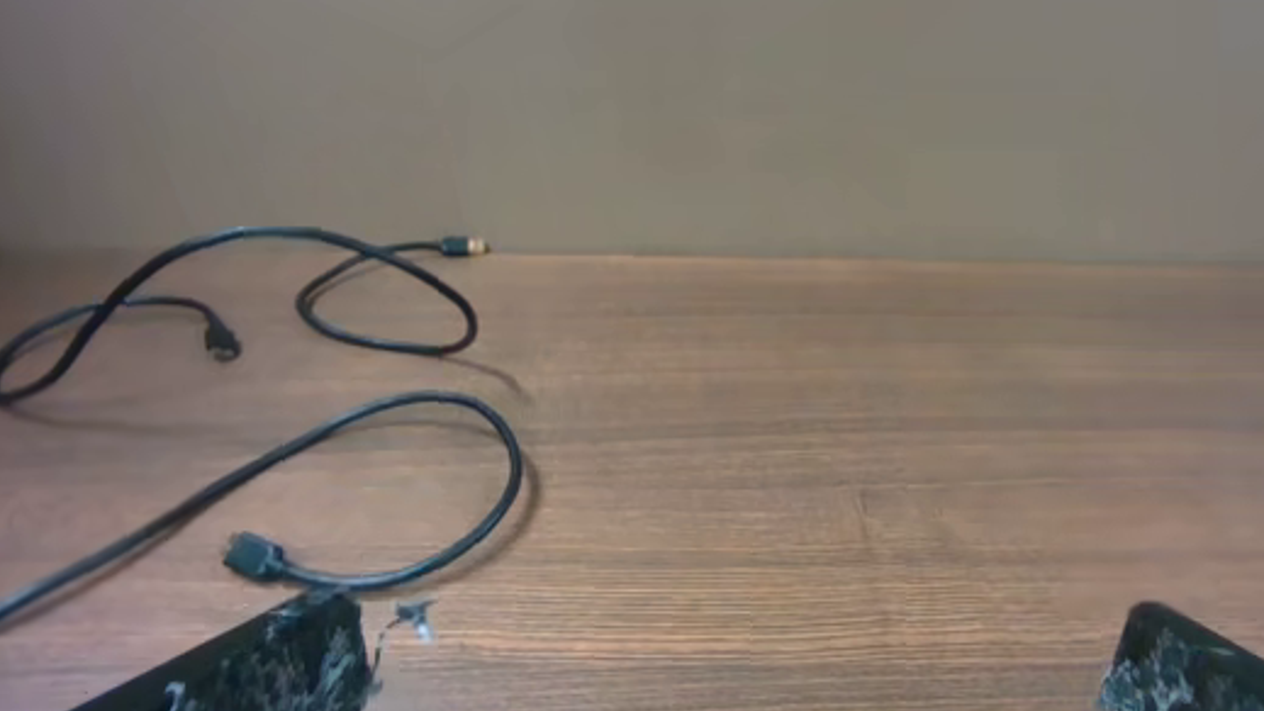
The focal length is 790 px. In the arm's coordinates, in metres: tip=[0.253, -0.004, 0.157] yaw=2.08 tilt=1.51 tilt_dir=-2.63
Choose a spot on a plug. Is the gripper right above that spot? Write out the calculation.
Plug: at (256, 558)
Where the gripper would land: below the picture
Gap right in the picture ≈ -0.200 m
Gap up in the picture ≈ 0.171 m
Picture right, in the arm's axes = (cos(yaw), sin(yaw)) = (cos(2.08), sin(2.08)) = (-0.487, 0.873)
Picture up, in the arm's axes = (-sin(yaw), cos(yaw)) = (-0.873, -0.487)
Move = gap right × picture right + gap up × picture up = -0.200 × (-0.487, 0.873) + 0.171 × (-0.873, -0.487) = (-0.052, -0.258) m
Target = tip + move = (0.253, -0.004) + (-0.052, -0.258) = (0.201, -0.262) m
Length of the move = √((-0.052)² + (-0.258)²) = 0.263 m
Lined up (within 0.02 m)? 0.263 ≥ 0.02, so no
